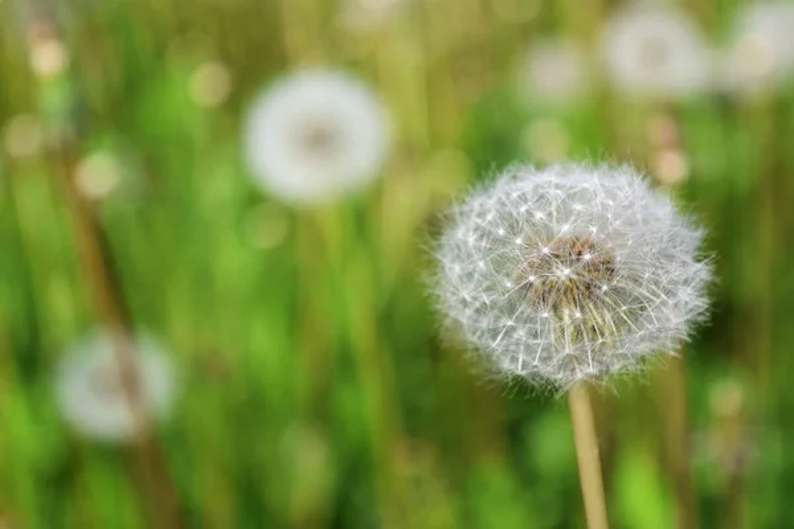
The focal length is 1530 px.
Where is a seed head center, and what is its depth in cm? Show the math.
Pixel: (568, 275)
Edge pixels: (526, 287), (614, 259)
Size in pixels = √((614 - 526)² + (287 - 259)²) = 92 px
Physical size ≈ 1.5 cm
Depth = focal length × physical size / size in pixels = 1530 × 1.5 / 92 = 24.9 cm
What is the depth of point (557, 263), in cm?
24.7
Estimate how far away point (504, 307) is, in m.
0.255
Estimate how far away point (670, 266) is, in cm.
25.0
